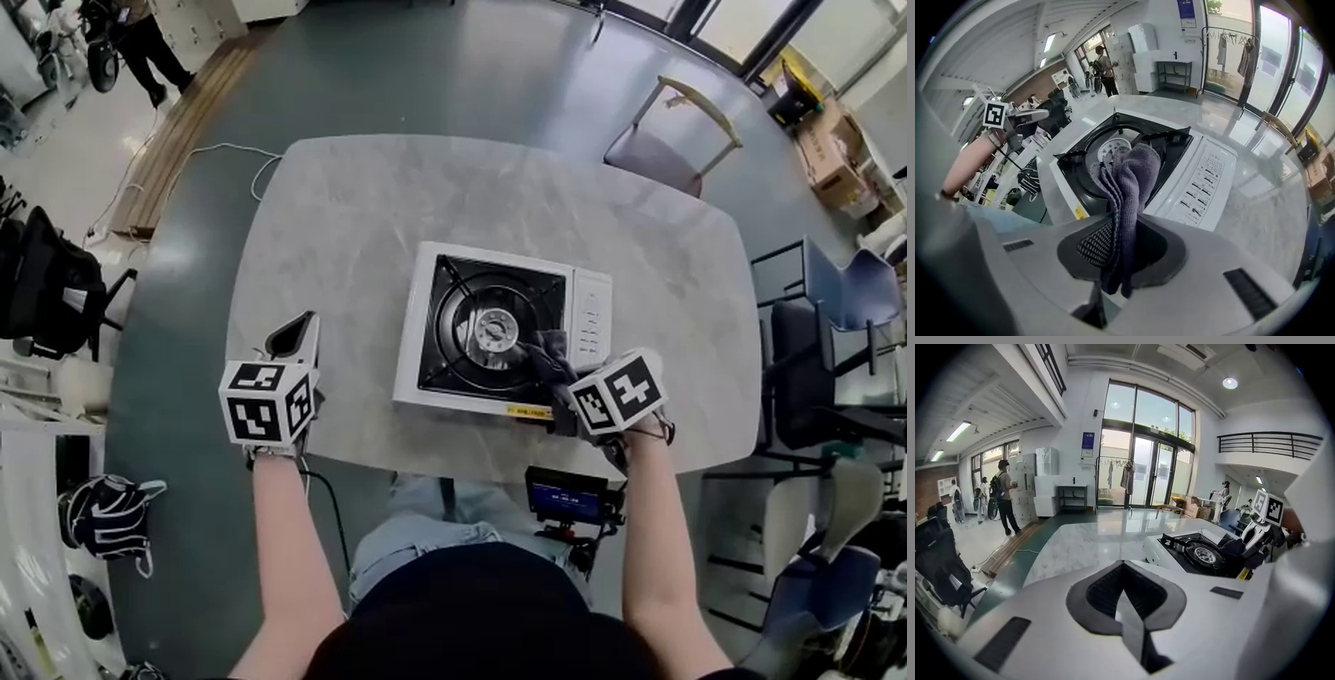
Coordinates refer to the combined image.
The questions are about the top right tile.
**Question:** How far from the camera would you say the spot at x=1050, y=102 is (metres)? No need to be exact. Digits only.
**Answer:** 1.11

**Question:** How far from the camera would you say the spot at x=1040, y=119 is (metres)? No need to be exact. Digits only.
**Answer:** 0.23

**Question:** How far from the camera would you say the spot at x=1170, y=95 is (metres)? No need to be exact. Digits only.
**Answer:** 1.84

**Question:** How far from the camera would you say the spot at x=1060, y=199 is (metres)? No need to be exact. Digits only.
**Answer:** 0.24

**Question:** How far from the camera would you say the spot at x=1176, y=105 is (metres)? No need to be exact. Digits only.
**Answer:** 0.37

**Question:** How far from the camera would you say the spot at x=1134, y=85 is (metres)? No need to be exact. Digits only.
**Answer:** 2.31

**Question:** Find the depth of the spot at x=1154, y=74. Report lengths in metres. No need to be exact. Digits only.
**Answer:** 1.75

